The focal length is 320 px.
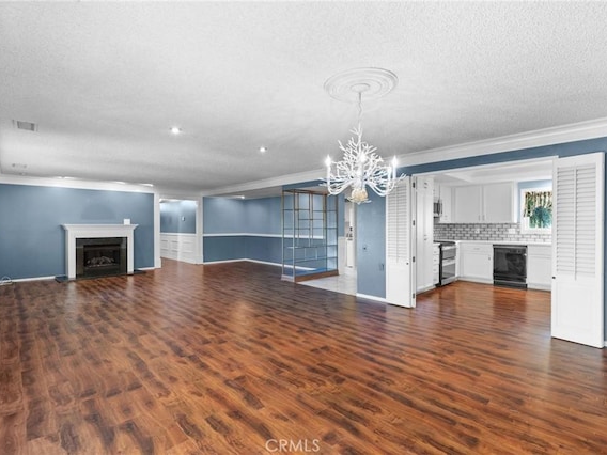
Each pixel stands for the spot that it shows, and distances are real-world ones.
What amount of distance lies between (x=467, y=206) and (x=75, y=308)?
8207mm

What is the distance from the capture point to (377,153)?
527cm

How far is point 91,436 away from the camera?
81.3 inches

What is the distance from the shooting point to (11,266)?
7.35 m

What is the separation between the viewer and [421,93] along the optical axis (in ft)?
9.38

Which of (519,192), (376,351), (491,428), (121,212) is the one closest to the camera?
(491,428)

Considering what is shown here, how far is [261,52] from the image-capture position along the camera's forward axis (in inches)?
84.8

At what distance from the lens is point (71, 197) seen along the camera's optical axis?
818cm

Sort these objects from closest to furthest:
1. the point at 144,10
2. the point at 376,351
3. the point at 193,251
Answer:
the point at 144,10, the point at 376,351, the point at 193,251

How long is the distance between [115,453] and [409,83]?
329cm

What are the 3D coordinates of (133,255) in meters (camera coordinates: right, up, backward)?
(-4.76, -0.79, -8.91)

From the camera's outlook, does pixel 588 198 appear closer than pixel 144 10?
No

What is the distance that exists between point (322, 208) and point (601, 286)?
6.44m

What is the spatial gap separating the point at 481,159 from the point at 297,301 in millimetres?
3652

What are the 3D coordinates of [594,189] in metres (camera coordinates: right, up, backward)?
(3.28, 0.43, -3.74)

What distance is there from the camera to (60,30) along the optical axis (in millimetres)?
1879

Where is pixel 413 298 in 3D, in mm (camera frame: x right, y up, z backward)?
(1803, -1175, -5397)

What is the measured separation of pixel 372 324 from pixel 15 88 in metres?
4.57

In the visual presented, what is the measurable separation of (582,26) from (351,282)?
626 cm

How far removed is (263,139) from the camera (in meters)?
4.35

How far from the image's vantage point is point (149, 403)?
8.06ft

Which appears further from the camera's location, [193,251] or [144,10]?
[193,251]

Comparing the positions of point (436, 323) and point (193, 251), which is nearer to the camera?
point (436, 323)
